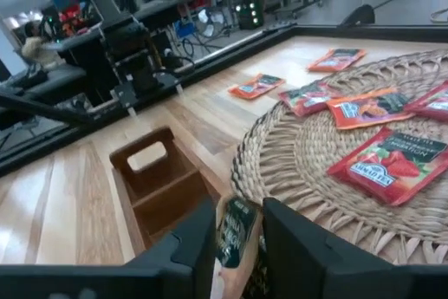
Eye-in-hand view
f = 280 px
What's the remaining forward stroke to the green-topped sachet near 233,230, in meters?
The green-topped sachet near 233,230: 0.020 m.
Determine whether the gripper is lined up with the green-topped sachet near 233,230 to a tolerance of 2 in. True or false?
True
